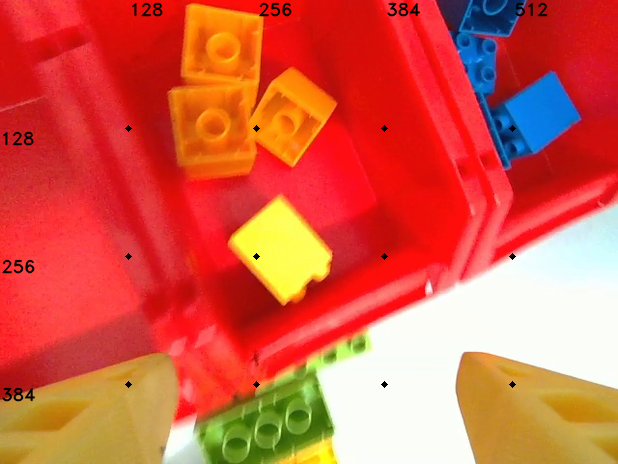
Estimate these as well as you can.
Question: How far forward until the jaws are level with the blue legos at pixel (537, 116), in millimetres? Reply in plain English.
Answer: 145 millimetres or so.

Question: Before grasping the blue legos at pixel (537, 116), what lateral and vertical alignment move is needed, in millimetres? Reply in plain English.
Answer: About 123 millimetres right and 39 millimetres up.

